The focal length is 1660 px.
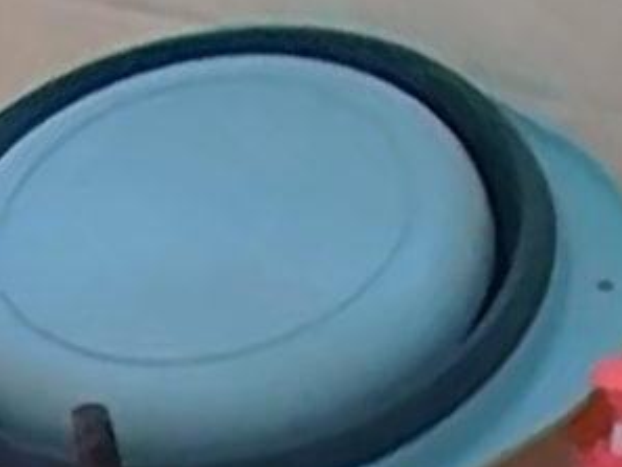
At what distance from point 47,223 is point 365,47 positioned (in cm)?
20.0

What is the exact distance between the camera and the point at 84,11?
1041 millimetres

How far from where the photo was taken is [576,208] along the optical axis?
0.831 m

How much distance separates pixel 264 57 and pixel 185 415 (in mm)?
212

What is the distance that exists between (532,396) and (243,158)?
0.192 m

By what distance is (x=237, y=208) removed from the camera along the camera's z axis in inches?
32.31

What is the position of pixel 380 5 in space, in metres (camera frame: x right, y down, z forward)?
(0.039, -0.131, 0.965)

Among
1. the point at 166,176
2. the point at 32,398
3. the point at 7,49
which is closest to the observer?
the point at 32,398

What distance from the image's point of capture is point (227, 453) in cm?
74.0

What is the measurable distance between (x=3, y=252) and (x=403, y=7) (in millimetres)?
291

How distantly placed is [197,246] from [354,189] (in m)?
0.085

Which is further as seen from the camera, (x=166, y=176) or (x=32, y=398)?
(x=166, y=176)

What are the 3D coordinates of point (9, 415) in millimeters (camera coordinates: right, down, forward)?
(-138, 83, 748)

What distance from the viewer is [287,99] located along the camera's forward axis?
851 millimetres

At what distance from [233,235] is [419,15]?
0.215m

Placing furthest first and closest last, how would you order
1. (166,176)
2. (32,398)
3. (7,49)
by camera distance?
(7,49) → (166,176) → (32,398)

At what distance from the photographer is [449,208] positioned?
2.725 ft

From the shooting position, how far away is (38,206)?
806 millimetres

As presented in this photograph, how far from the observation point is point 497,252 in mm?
831

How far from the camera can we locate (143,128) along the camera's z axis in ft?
2.739

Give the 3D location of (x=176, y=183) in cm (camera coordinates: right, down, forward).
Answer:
(-6.7, -2.5, 82.3)

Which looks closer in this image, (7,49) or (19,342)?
(19,342)
